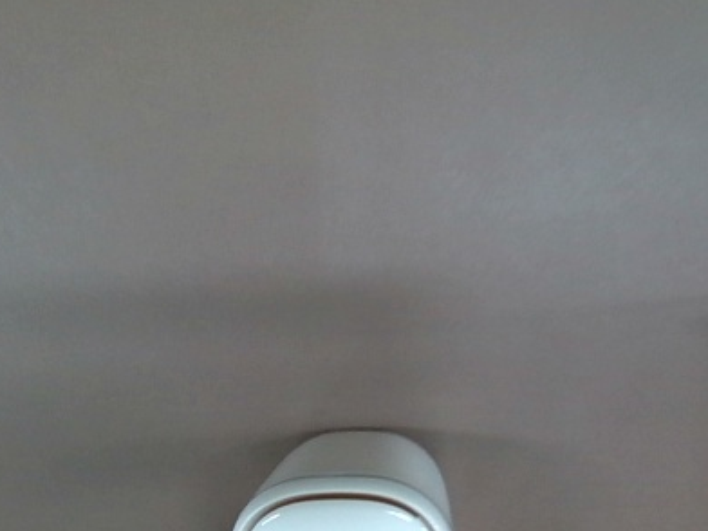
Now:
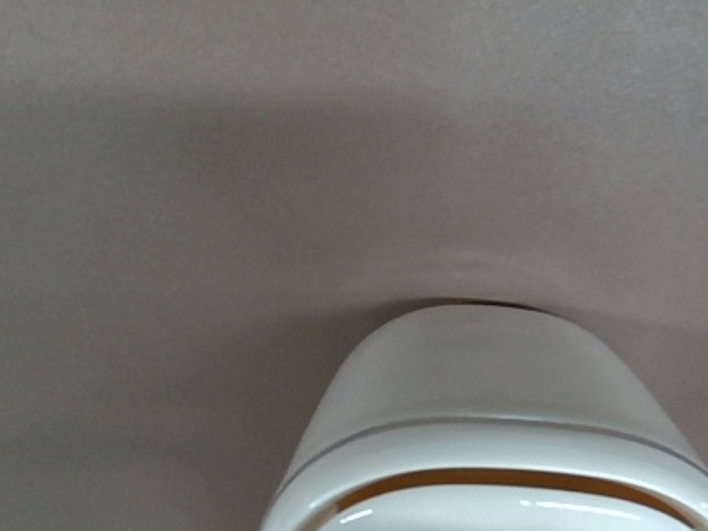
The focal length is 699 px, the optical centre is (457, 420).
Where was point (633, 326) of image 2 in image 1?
[439, 433]
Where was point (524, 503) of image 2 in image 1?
[336, 505]
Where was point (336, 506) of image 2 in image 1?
[261, 513]
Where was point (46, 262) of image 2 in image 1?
[122, 425]
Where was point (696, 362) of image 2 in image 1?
[478, 450]
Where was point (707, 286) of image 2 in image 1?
[475, 409]
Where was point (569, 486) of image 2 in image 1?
[353, 497]
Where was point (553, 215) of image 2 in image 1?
[386, 380]
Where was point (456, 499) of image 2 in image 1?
[308, 505]
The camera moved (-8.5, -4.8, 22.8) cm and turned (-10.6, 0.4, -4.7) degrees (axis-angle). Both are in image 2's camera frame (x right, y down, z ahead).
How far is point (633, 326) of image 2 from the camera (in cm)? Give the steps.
Same point in image 1: (439, 433)
Lens distortion: small
Without the rotation = (439, 433) rotated by (10.6, -0.4, 4.7) degrees = (438, 301)
Parallax in x = 438 - 633 = -195 px
Pixels from centre = 438 - 457 = -19 px
Depth = (focal length · move right - pixels from centre · move ahead) / parallax = (699 · (-8.5) - (-19) · 22.8) / (-195) = (-5941.5 - (-433.2)) / (-195) = -5508.3 / (-195) = 28.2 cm
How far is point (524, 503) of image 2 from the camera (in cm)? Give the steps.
Same point in image 1: (336, 505)
Lens distortion: small
Without the rotation = (336, 505) rotated by (10.6, -0.4, 4.7) degrees = (330, 365)
Parallax in x = 330 - 524 = -194 px
Pixels from centre = 330 - 457 = -127 px
Depth = (focal length · move right - pixels from centre · move ahead) / parallax = (699 · (-8.5) - (-127) · 22.8) / (-194) = (-5941.5 - (-2895.6)) / (-194) = -3045.9 / (-194) = 15.7 cm
